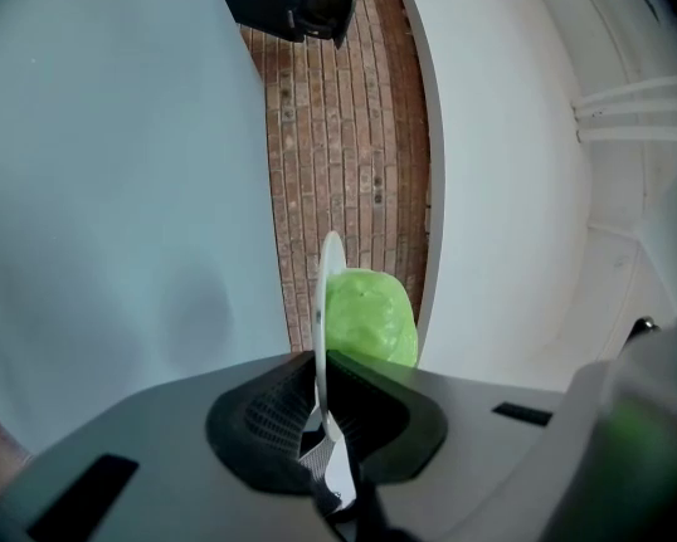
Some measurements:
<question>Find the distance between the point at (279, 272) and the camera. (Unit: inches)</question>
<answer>30.7in</answer>
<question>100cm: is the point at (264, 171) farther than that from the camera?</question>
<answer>no</answer>
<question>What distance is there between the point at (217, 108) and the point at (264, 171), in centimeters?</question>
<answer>34.5cm</answer>
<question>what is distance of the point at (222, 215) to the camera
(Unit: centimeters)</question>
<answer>30.6cm</answer>
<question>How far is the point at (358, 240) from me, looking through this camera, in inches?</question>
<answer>30.7in</answer>
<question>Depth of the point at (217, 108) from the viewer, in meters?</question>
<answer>0.242m</answer>
